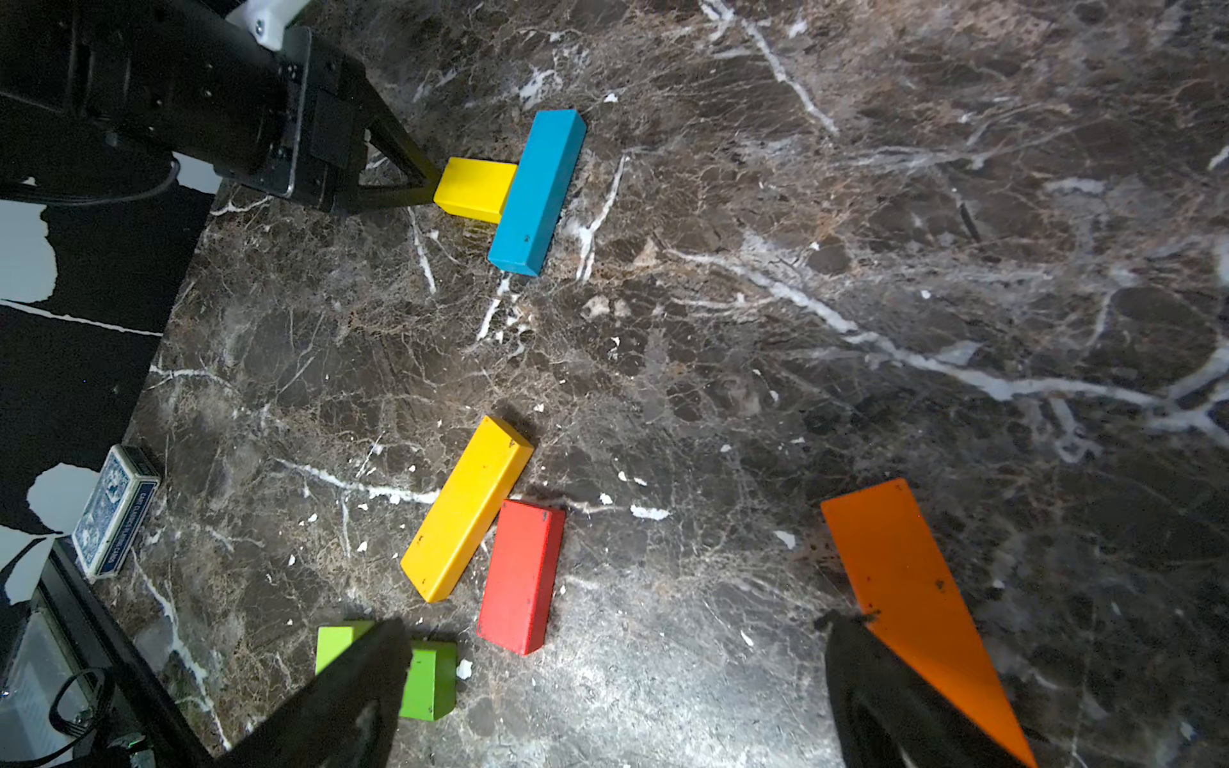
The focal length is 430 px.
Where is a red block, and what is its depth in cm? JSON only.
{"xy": [518, 593], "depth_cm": 20.0}
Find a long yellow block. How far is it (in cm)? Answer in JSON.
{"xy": [497, 454], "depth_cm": 22.0}
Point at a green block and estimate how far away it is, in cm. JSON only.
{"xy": [429, 697], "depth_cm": 20.9}
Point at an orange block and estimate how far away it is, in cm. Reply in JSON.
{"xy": [893, 561], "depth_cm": 14.5}
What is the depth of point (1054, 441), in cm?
14.5
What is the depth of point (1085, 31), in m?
0.164
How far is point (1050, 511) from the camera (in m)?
0.142
